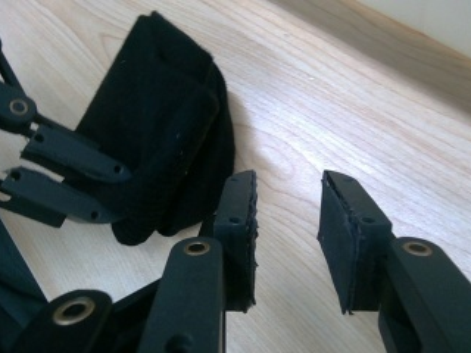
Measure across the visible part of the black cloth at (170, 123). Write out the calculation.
True span ~ 8.3 cm
Edge pixels: (112, 229), (208, 55)
Span in the image = sqrt((208 - 112)**2 + (229 - 55)**2) = 199 px
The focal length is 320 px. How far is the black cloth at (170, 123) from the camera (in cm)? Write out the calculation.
Distance from the camera = focal length * true span / span in the image = 320 * 8.3 / 199 = 13.3 cm
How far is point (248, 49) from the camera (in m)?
0.178
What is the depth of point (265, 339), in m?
0.129
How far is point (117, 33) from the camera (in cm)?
21.5
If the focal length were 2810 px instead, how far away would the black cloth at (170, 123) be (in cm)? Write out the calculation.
Distance from the camera = focal length * true span / span in the image = 2810 * 8.3 / 199 = 117.2 cm
